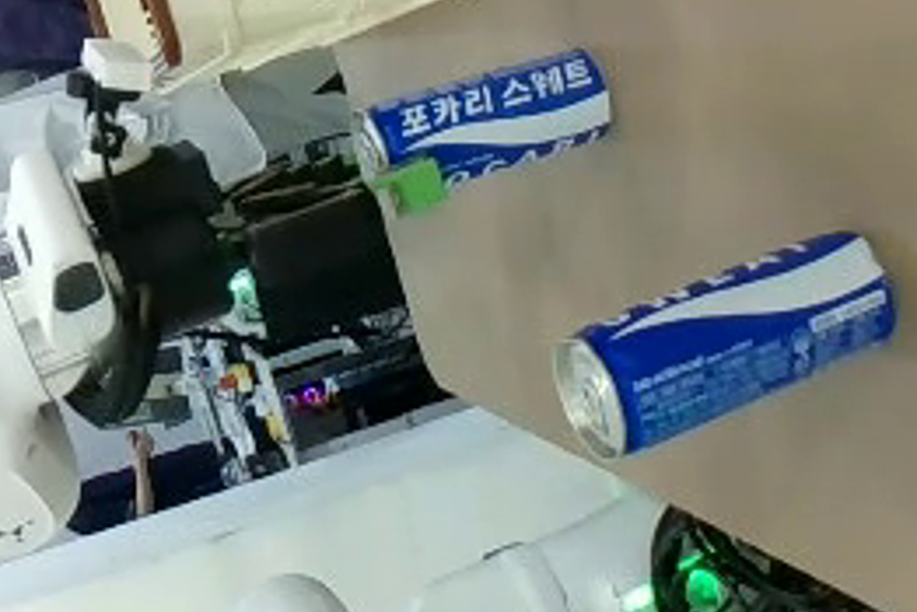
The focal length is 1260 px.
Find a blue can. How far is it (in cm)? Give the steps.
Pixel: (512, 117)
Opposite edges: (363, 159), (606, 92)
Apparent span = √((606 − 363)² + (159 − 92)²) = 252 px
Actual span ≈ 13.5 cm
Depth = focal length × actual span ÷ apparent span = 1260 × 13.5 ÷ 252 = 67.5 cm
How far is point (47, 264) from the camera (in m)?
0.55
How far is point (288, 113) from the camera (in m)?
2.04
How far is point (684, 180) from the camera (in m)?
0.61
